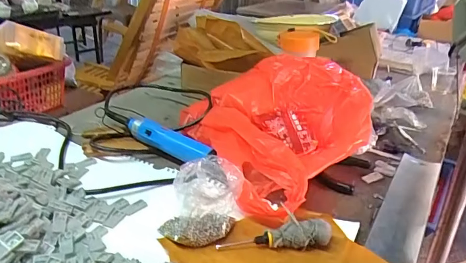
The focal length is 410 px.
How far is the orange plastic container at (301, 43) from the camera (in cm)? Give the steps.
Opposite edges: (277, 41), (319, 44)
Physical size ≈ 7.8 cm
Size in pixels = √((319 − 277)² + (44 − 41)²) = 42 px
Distance from the camera = focal length × physical size / size in pixels = 410 × 7.8 / 42 = 76.1 cm
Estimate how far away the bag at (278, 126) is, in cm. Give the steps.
Opposite edges: (238, 204), (366, 86)
Physical size ≈ 25.3 cm
Size in pixels = √((366 − 238)² + (204 − 86)²) = 174 px
Distance from the camera = focal length × physical size / size in pixels = 410 × 25.3 / 174 = 59.6 cm
